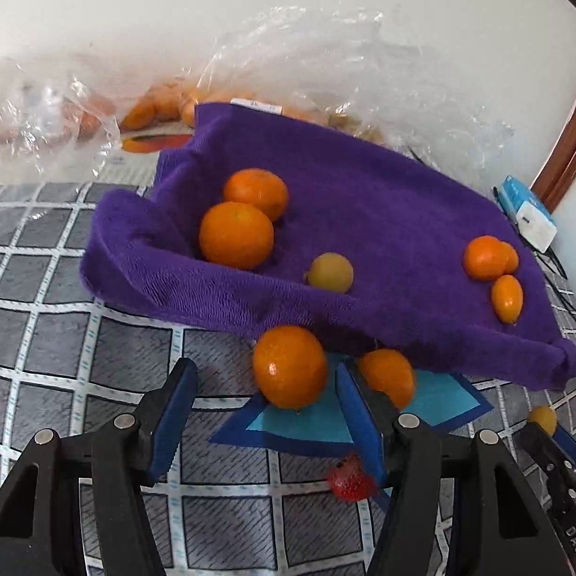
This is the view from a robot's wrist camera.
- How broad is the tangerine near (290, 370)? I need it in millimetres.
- 31 millimetres
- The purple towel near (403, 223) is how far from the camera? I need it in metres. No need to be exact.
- 0.23 metres.
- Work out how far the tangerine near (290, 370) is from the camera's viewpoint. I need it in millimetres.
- About 111 millimetres.
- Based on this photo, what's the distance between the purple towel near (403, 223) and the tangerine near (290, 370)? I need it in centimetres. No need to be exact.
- They're about 18 centimetres apart.
